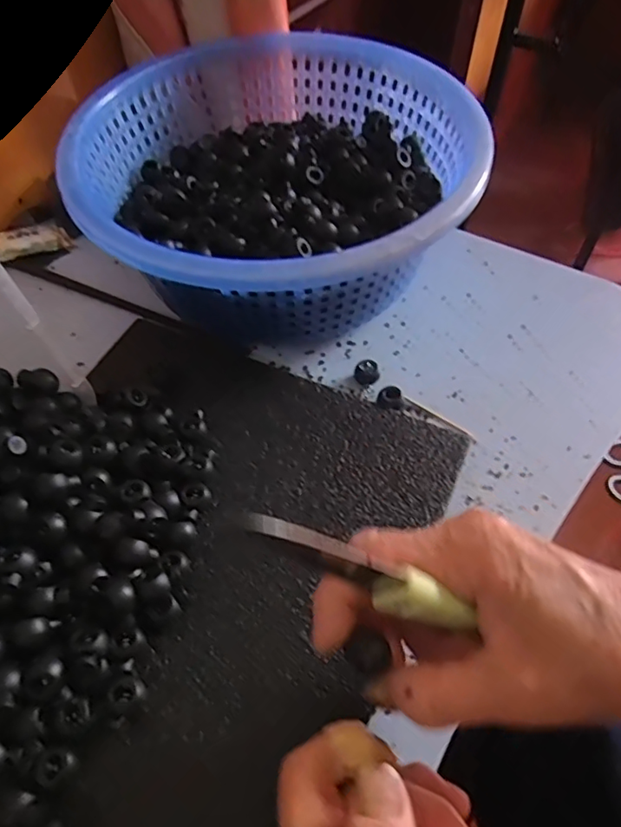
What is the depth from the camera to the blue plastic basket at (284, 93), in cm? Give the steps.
Opposite edges: (54, 160), (494, 160)
True span across the line of sight ~ 31.3 cm
Span in pixels = 494 - 54 = 440 px
Focal length ~ 560 px
Distance from the camera = focal length * true span / span in pixels = 560 * 31.3 / 440 = 39.8 cm
